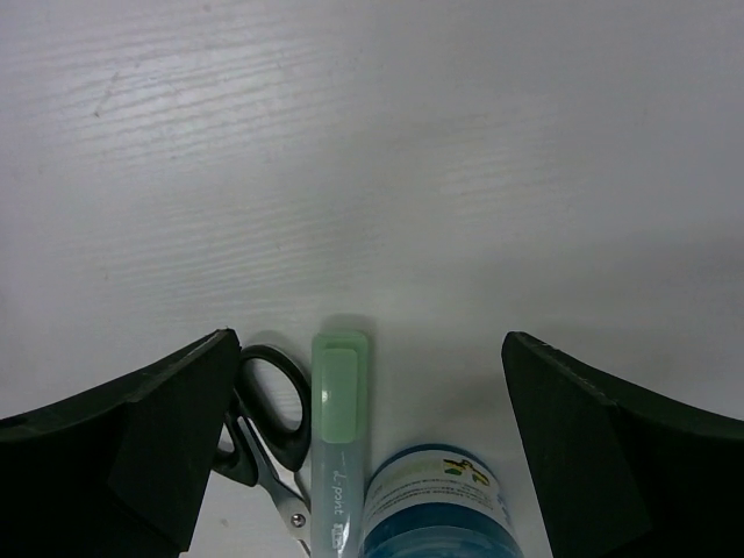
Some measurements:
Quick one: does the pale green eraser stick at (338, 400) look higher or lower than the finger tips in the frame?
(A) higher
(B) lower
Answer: B
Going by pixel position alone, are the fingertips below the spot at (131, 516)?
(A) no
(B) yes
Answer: A
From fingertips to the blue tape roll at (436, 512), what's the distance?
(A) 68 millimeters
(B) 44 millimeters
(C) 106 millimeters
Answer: A
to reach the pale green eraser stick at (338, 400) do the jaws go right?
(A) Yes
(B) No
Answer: B
